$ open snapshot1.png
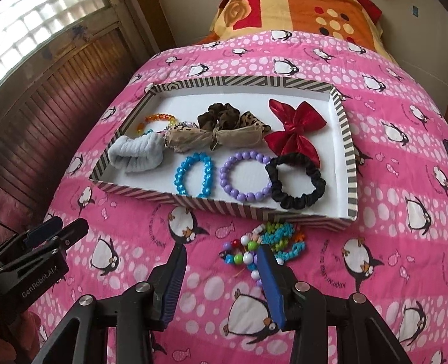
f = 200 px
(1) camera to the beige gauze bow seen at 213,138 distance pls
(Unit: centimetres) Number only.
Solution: 23.7
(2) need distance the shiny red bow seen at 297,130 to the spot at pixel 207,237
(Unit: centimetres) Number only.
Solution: 16.6
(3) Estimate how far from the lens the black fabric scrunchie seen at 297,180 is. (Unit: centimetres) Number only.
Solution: 21.0
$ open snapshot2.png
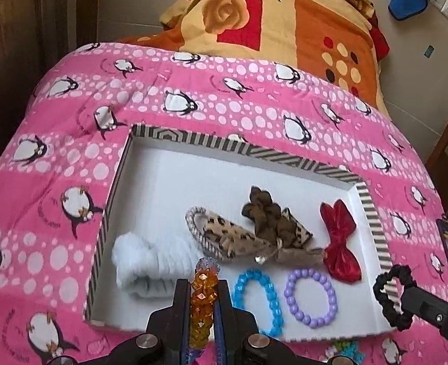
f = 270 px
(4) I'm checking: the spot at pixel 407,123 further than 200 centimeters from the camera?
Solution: no
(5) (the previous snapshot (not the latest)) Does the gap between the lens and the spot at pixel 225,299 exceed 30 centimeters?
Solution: no
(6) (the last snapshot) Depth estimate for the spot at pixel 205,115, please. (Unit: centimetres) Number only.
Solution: 40.3
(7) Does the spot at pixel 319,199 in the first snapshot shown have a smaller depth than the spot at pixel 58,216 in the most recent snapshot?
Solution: yes
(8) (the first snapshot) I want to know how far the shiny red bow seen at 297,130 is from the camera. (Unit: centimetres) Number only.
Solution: 22.7
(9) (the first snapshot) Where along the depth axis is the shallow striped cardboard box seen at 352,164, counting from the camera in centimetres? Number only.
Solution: 17.3
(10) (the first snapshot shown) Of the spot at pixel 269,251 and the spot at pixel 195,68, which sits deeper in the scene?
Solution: spot at pixel 195,68
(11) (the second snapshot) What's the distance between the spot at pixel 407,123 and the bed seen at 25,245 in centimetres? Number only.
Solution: 119.0
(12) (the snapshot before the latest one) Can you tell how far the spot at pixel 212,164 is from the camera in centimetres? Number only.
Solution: 23.8
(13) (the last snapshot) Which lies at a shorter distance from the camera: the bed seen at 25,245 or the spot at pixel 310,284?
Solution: bed seen at 25,245
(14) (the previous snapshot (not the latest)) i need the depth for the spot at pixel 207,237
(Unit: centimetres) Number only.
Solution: 19.7
